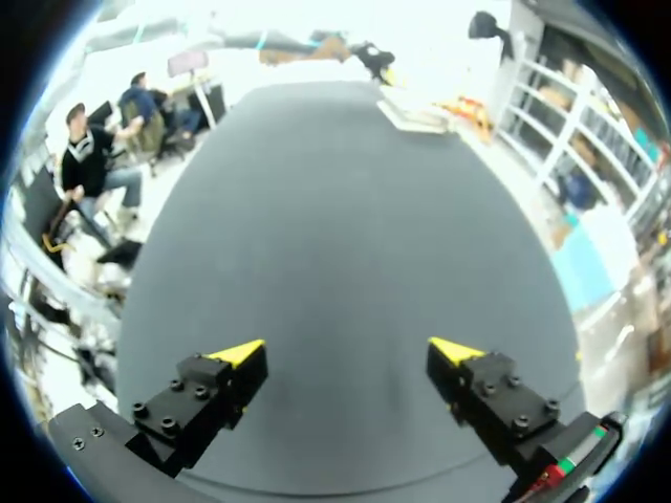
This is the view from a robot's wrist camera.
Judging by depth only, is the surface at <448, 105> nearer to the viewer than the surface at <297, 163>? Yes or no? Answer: No
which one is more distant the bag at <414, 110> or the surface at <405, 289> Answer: The bag at <414, 110>
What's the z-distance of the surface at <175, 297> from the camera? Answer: 212 millimeters
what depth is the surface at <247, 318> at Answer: 211 millimeters
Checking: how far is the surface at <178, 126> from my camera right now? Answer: 1542 millimeters
